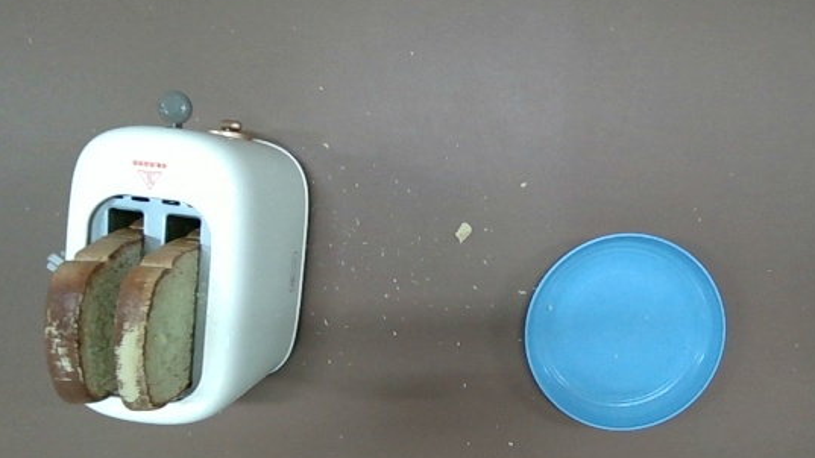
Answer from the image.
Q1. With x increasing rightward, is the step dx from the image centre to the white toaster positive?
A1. No

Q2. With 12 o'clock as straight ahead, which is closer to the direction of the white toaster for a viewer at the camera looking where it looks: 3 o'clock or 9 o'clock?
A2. 9 o'clock

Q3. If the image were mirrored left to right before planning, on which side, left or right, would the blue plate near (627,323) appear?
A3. Left

